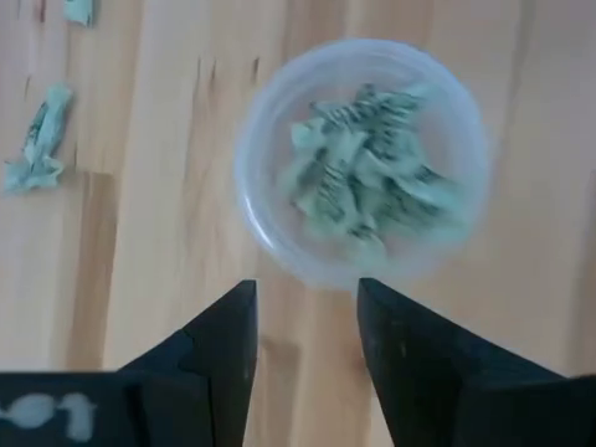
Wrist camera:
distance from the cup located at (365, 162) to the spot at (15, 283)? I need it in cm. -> 26.1 centimetres or so.
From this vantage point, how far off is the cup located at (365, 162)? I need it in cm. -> Close to 17.1 centimetres.
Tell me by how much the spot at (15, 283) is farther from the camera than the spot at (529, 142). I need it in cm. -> 6.5 centimetres behind.
